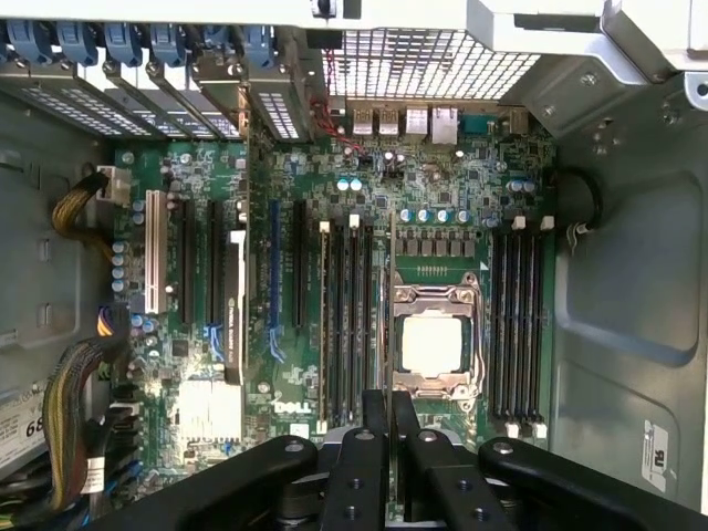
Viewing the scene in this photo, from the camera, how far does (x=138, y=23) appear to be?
0.622 ft

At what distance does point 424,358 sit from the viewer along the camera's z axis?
0.312 metres

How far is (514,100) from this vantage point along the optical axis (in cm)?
27.6

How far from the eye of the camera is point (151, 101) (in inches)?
9.28

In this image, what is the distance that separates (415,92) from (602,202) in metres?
0.133

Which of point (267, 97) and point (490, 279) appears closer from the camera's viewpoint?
point (267, 97)

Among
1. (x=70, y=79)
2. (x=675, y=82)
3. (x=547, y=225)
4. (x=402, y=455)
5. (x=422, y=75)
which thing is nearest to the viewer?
(x=402, y=455)

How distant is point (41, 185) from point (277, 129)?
0.142m

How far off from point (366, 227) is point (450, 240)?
6.2 centimetres

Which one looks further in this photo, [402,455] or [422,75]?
[422,75]

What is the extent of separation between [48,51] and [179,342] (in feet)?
0.637

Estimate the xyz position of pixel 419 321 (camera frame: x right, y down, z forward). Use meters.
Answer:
(0.048, 0.036, 0.312)

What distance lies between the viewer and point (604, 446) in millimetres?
256

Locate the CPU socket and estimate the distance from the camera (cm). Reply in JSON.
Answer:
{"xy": [440, 342], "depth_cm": 31.2}

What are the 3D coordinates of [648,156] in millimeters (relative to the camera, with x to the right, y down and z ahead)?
(149, -57, 216)

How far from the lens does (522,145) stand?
1.041 ft

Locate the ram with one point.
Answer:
(391,299)

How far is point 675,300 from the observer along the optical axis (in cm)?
19.9

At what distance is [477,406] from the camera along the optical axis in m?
0.319
